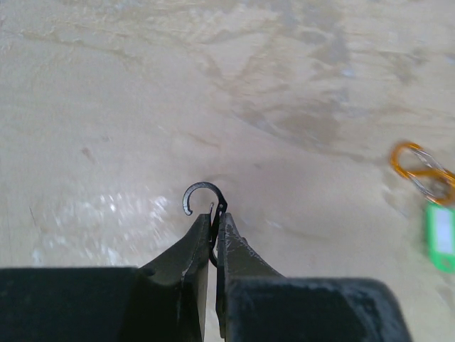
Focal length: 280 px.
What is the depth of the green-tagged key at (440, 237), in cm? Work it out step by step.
Physical size ≈ 4.2 cm
Edge pixels: (440, 206), (440, 269)
Size in pixels = 269 − 206 = 63 px
Distance = focal length × physical size / size in pixels = 280 × 4.2 / 63 = 18.7 cm
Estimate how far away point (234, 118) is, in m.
0.177
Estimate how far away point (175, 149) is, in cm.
17.4
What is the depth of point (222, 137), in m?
0.176
